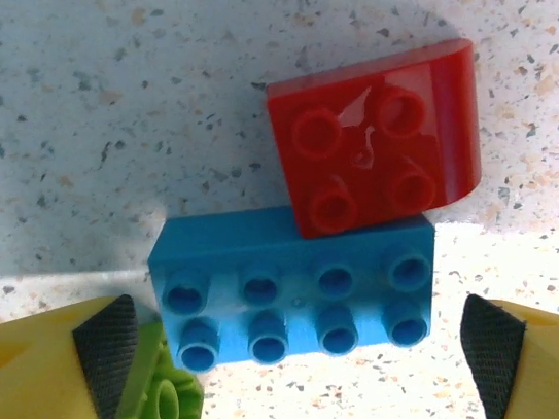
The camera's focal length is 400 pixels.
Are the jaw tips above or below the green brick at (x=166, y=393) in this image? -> The jaw tips appear above the green brick at (x=166, y=393) in the image.
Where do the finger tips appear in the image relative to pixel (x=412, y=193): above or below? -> In the image, the finger tips are below pixel (x=412, y=193).
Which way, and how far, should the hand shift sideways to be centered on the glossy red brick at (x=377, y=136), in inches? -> I'd say 0.6 in right.
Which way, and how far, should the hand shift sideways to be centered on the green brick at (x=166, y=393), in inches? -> I'd say 1.4 in left.
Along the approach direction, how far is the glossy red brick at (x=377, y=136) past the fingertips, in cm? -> Something like 0.8 cm.
